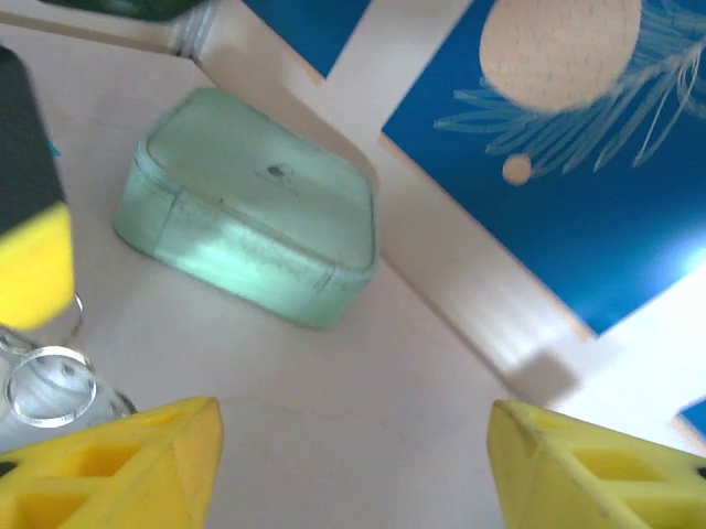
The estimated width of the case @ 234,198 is 245 mm.
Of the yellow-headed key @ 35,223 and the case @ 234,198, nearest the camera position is the yellow-headed key.
